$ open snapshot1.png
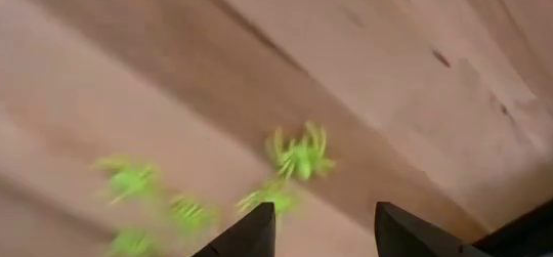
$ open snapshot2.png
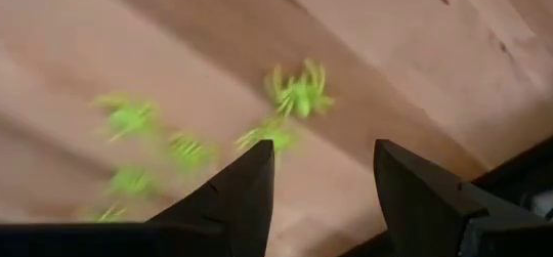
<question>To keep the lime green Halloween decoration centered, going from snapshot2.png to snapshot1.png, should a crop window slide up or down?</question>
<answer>down</answer>
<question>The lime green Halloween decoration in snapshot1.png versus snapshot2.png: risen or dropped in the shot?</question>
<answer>dropped</answer>
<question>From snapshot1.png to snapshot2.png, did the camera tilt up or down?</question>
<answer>down</answer>
